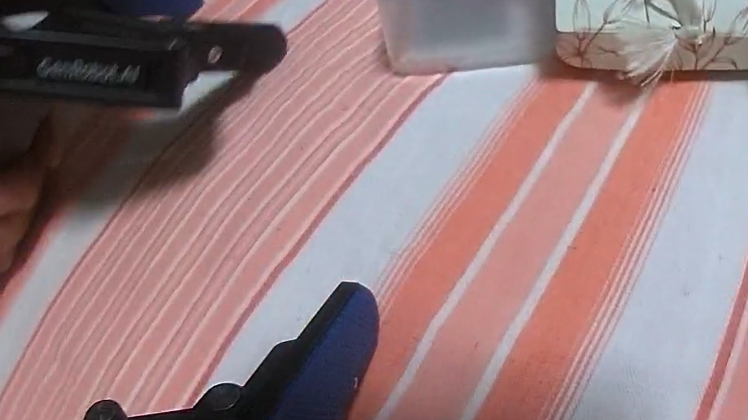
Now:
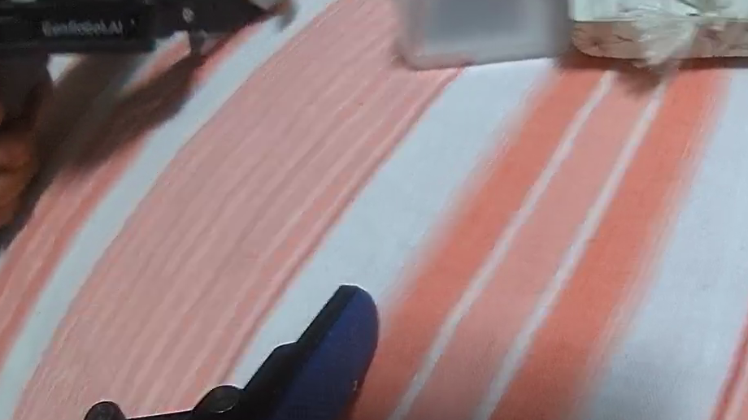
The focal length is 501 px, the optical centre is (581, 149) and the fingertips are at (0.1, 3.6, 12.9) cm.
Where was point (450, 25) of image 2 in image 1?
[435, 31]
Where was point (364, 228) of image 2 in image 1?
[349, 230]
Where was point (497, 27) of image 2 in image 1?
[482, 34]
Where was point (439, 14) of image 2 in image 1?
[425, 19]
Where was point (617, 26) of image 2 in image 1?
[600, 37]
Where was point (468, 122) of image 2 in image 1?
[453, 127]
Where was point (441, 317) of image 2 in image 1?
[426, 318]
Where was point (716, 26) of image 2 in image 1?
[698, 39]
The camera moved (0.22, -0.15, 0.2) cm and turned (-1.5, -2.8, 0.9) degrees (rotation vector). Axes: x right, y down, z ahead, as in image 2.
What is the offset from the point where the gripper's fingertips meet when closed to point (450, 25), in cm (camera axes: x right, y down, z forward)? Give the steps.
Same point in image 1: (435, 31)
Lens distortion: small
Without the rotation = (435, 31) rotated by (1.5, 2.8, -0.9) degrees = (458, 21)
Disparity in x = 458 - 450 = 8 px, too small to triangulate
Estimated depth ≈ 15.7 cm
Right of the camera ≈ -4.3 cm
Down from the camera ≈ -4.1 cm
Offset = (right, down, depth) - fingertips = (-4.3, -4.1, 15.7) - (0.1, 3.6, 12.9) = (-4.4, -7.7, 2.8) cm
Between the fingers? no
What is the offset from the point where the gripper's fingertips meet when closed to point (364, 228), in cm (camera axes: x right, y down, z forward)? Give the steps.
Same point in image 1: (349, 230)
Lens distortion: too large to triangulate
Estimated depth ≈ 12.6 cm
Right of the camera ≈ -5.9 cm
Down from the camera ≈ 2.2 cm
Offset = (right, down, depth) - fingertips = (-5.9, 2.2, 12.6) - (0.1, 3.6, 12.9) = (-6.0, -1.4, -0.3) cm
Between the fingers? no
